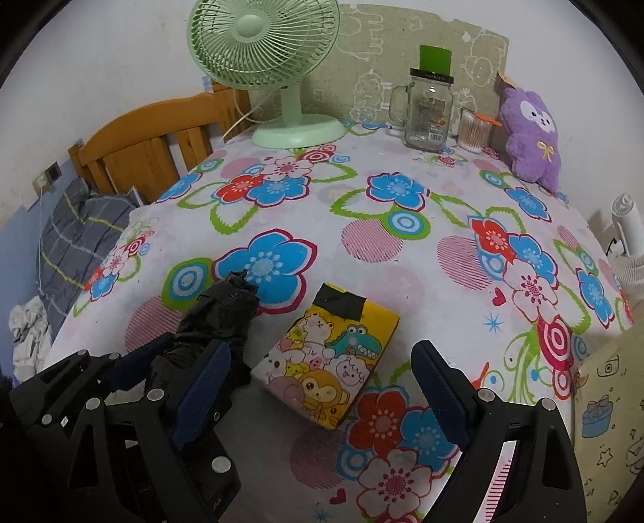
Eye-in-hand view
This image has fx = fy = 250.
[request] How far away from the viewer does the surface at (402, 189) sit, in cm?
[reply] 26.4 cm
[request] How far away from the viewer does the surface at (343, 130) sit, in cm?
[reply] 39.8 cm
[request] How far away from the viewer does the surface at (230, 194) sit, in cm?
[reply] 27.6 cm
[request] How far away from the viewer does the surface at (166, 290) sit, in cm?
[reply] 18.4 cm
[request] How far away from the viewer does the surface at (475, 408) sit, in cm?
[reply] 6.2 cm
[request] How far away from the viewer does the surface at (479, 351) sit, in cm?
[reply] 13.8 cm
